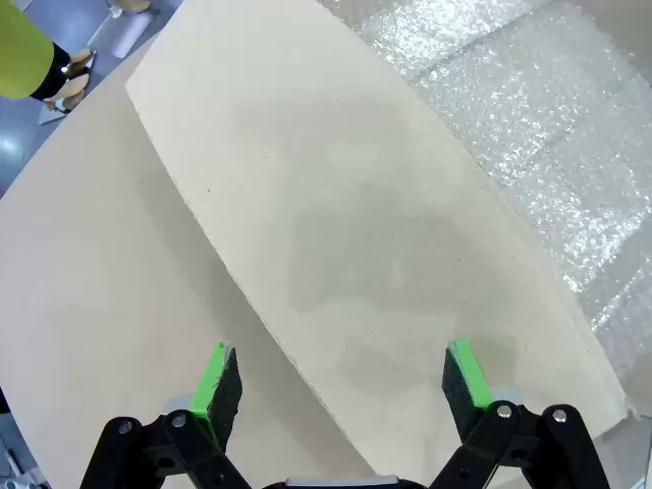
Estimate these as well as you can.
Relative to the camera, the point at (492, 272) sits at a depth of 14 centimetres.
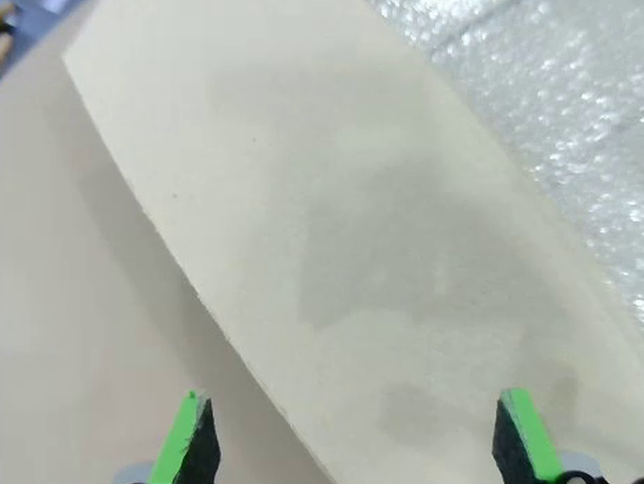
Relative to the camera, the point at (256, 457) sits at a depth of 25 centimetres.
